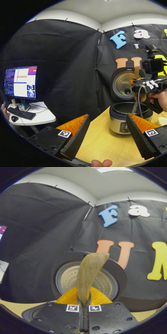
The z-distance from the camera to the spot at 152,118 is 29 centimeters.
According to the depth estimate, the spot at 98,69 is 95 centimeters from the camera.
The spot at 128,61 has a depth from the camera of 70 centimeters.
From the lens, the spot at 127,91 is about 40 centimeters away.
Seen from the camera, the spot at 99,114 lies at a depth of 100 centimeters.
